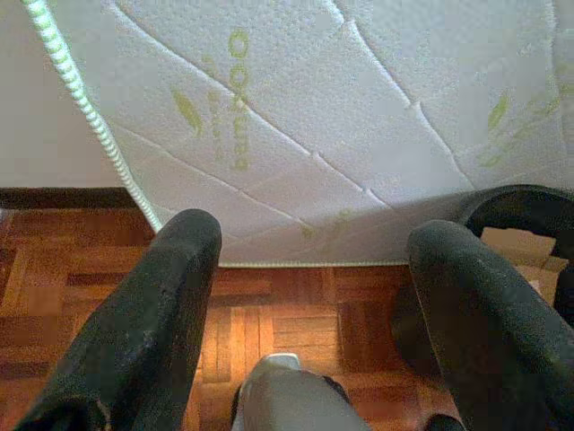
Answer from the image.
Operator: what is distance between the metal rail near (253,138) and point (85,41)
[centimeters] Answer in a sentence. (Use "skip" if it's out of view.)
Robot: skip
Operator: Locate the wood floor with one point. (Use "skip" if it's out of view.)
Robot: (82,260)
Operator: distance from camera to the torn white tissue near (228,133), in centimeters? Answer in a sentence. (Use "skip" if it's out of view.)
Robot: skip
